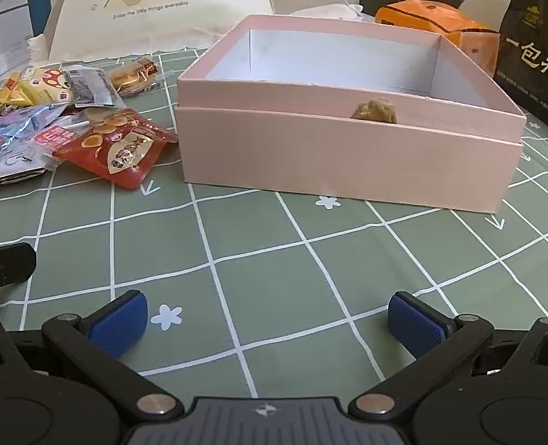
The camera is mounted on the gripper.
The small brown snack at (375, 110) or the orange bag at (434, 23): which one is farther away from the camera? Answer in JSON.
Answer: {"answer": "orange bag"}
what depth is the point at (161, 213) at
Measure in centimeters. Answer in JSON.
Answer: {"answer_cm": 20.4}
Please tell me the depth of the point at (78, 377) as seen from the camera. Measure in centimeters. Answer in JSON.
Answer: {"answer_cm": 6.5}
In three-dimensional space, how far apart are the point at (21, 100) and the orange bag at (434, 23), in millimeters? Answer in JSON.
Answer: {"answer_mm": 450}
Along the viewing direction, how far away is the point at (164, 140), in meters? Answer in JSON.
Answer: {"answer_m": 0.246}
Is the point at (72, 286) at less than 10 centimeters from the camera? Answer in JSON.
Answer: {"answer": false}
